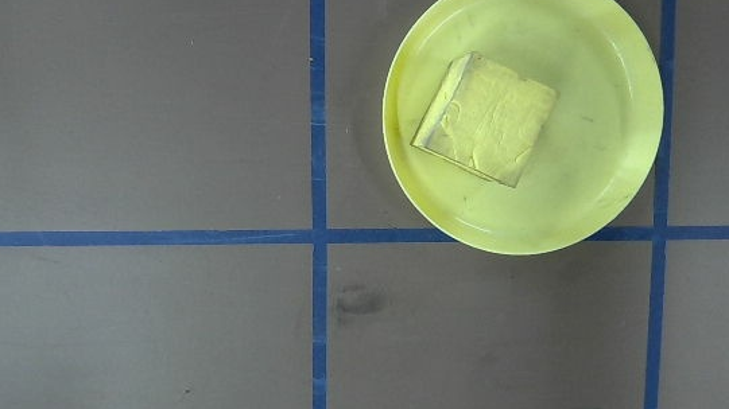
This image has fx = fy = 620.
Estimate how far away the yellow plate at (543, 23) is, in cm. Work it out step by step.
True size ≈ 18.4 cm
Edge pixels: (383, 111), (662, 111)
Size in pixels = 662 - 383 = 279 px
Depth = focal length * true size / size in pixels = 620 * 18.4 / 279 = 40.9 cm
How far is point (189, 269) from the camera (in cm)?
42.8
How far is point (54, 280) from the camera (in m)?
0.43
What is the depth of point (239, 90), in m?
0.42
